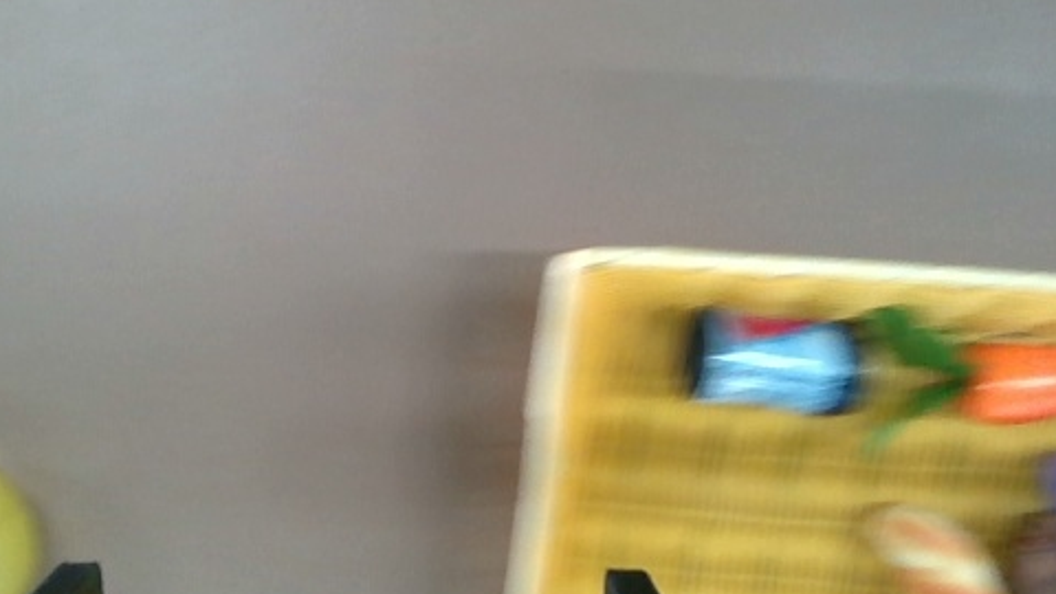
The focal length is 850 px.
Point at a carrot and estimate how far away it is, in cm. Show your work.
Location: (1021, 383)
Edge pixels: (1038, 346), (1038, 419)
Size in pixels = 419 − 346 = 73 px
True size ≈ 3.6 cm
Depth = focal length × true size ÷ size in pixels = 850 × 3.6 ÷ 73 = 41.9 cm
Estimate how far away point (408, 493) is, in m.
0.456
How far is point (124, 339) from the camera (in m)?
0.448
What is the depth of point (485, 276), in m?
0.441
